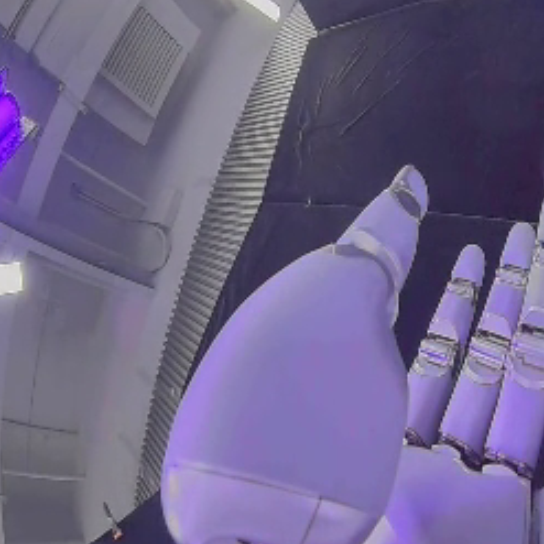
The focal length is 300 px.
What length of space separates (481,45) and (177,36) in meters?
2.050

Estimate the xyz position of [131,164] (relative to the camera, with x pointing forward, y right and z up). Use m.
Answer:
(1.888, -0.953, 0.545)

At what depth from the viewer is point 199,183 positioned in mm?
1951

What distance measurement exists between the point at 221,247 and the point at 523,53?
55.98 inches

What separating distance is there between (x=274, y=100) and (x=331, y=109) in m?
0.574

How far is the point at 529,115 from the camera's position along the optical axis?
20.40 inches

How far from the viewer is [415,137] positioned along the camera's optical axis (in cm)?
77.2

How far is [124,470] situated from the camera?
1.622 metres

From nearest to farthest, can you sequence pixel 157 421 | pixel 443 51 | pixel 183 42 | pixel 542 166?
pixel 542 166
pixel 443 51
pixel 157 421
pixel 183 42

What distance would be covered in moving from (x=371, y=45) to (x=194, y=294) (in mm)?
1277

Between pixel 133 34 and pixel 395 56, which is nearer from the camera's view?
pixel 395 56

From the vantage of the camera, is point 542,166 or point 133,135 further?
point 133,135

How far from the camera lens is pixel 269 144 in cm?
144.6

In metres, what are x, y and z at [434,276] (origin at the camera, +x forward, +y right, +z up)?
(0.638, 0.386, -0.009)

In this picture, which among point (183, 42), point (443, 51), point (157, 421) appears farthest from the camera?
point (183, 42)

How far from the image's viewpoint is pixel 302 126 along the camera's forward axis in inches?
46.68

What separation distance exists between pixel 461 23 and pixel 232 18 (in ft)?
6.285

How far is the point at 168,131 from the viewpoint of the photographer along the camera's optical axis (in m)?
1.977

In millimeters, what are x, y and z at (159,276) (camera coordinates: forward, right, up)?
(1833, -695, -21)

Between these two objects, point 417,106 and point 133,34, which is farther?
point 133,34

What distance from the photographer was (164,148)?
1958 mm

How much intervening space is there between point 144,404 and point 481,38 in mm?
2133

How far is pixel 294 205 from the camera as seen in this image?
1.097 metres
